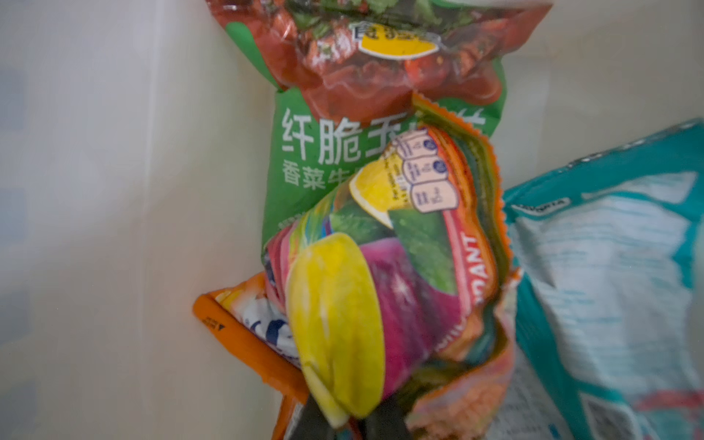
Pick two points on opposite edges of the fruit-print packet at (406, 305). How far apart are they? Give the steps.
Physical size ≈ 6.6 cm
Edges: (315, 398), (501, 210)
Size in the image = √((501 − 315)² + (398 − 210)²) = 264 px
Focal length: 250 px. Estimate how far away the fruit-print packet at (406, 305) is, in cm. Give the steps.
Distance = focal length × physical size / size in the image = 250 × 6.6 / 264 = 6.2 cm
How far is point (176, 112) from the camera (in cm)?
8.7
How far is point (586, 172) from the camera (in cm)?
10.1
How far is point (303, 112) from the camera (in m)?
0.088
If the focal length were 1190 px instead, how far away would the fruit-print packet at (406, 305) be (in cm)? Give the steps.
Distance = focal length × physical size / size in the image = 1190 × 6.6 / 264 = 29.8 cm
